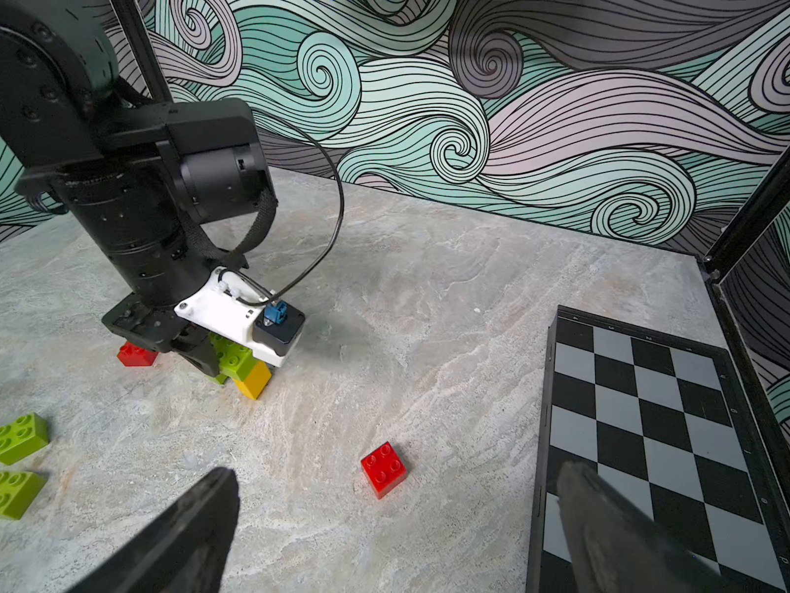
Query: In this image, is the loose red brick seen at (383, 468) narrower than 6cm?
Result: Yes.
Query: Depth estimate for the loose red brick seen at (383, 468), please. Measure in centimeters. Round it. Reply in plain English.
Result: The loose red brick seen at (383, 468) appears at a camera distance of 30cm.
